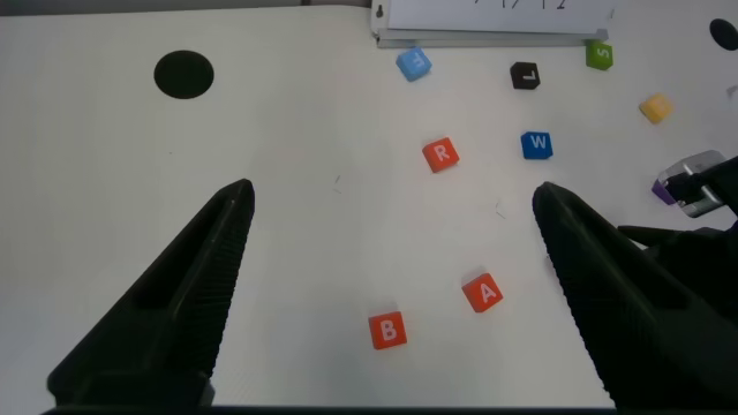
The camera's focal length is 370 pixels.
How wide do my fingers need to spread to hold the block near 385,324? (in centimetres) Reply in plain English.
The real-world width of the block near 385,324 is close to 3.0 cm.
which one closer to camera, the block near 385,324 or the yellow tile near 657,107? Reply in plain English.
Between the yellow tile near 657,107 and the block near 385,324, the nearer to the camera turns out to be the block.
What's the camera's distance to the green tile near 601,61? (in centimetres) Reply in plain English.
The camera depth at the green tile near 601,61 is 49.7 cm.
